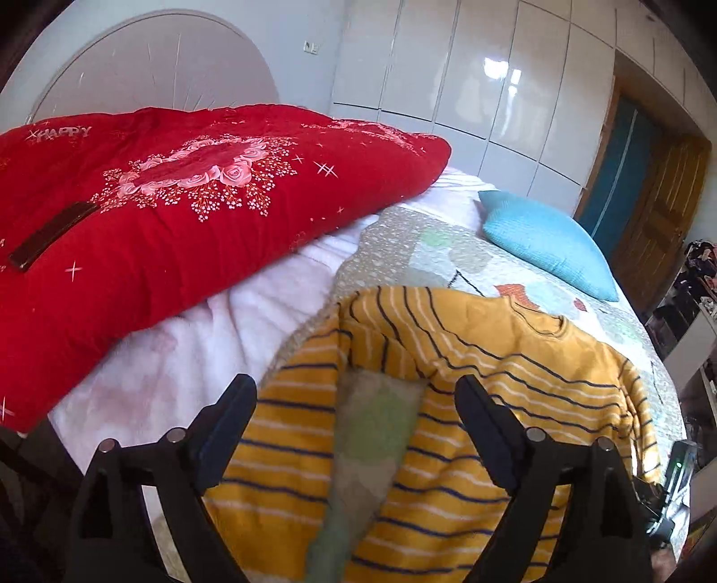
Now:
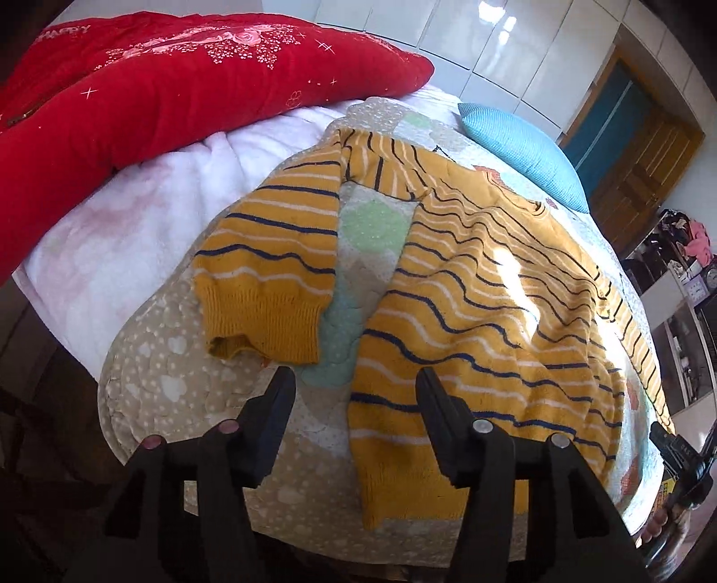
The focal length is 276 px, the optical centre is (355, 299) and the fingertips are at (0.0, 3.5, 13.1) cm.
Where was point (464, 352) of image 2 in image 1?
[445, 567]
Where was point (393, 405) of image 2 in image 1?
out of view
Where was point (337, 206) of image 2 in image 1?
[333, 425]
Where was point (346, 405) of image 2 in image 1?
out of view
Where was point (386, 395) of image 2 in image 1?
out of view
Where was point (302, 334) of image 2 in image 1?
[295, 556]
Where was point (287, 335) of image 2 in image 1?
[283, 556]
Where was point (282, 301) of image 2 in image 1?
[275, 534]
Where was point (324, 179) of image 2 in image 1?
[319, 389]
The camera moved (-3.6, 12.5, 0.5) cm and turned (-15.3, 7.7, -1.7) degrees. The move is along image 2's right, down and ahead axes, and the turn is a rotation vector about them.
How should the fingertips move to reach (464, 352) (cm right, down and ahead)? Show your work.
Same point in image 1: (445, 567)
Lens distortion: too large to triangulate
Estimated depth ≈ 17.8 cm
Right of the camera ≈ 7.5 cm
Down from the camera ≈ 3.6 cm
Offset = (right, down, depth) - fingertips = (7.5, 3.6, 17.8) - (0.0, 3.5, 13.1) = (7.5, 0.1, 4.7) cm
If I closed now, would that point be between the fingertips? no
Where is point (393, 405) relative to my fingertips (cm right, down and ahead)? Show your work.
Same point in image 1: out of view, so can't triangulate
Estimated depth ≈ 14.4 cm
Right of the camera ≈ 2.1 cm
Down from the camera ≈ 5.9 cm
Offset = (right, down, depth) - fingertips = (2.1, 5.9, 14.4) - (0.0, 3.5, 13.1) = (2.1, 2.4, 1.3) cm
If I closed now, would that point be between the fingertips? no
